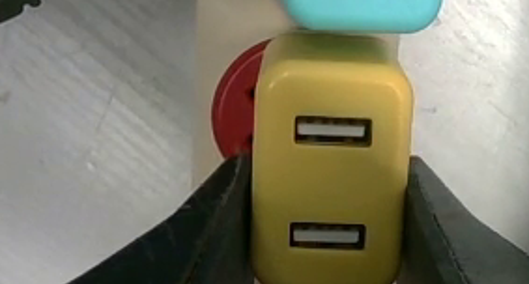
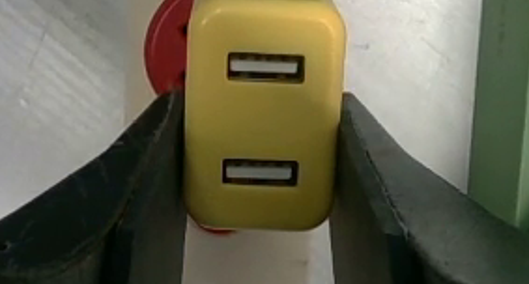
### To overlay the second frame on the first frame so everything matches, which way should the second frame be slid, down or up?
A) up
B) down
B) down

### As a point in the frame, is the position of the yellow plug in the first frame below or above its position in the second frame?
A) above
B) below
B) below

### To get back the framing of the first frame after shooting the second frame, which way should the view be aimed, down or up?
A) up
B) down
A) up

